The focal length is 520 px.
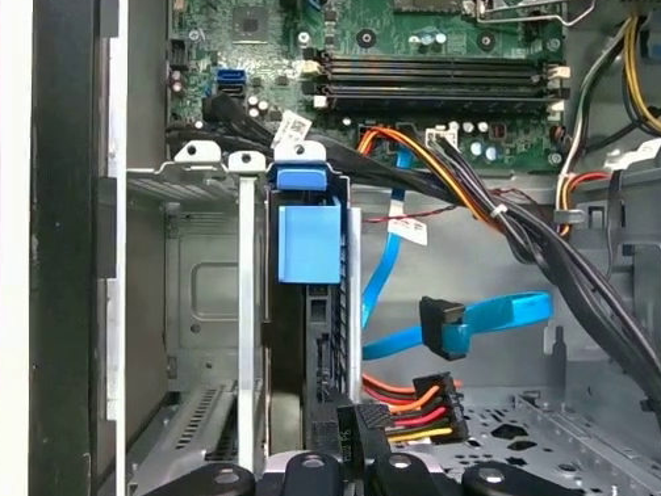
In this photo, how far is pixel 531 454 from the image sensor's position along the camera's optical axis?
0.265 meters

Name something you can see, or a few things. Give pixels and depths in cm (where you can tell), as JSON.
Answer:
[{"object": "orange-red-yellow power connector", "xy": [415, 406], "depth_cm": 18.2}, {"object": "blue flat data cable", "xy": [473, 320]}]

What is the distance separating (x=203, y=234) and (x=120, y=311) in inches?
6.51

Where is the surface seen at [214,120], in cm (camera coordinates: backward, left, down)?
(-27.8, 6.3, -7.0)

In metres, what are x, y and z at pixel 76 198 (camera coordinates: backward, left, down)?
(-0.154, 0.076, -0.015)

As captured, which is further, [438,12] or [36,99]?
[438,12]

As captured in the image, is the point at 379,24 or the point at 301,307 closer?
the point at 301,307

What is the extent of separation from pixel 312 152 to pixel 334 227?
2.6 centimetres

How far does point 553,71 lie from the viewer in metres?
0.309

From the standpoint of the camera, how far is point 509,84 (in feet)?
1.043

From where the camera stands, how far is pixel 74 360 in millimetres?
155

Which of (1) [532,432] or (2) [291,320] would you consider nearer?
(2) [291,320]

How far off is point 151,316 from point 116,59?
0.159 meters

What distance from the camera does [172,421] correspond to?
0.250m

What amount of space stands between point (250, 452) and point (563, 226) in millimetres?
223

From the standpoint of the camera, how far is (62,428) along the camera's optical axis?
0.155 metres

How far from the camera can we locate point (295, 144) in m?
0.174

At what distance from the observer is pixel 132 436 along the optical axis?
232 mm
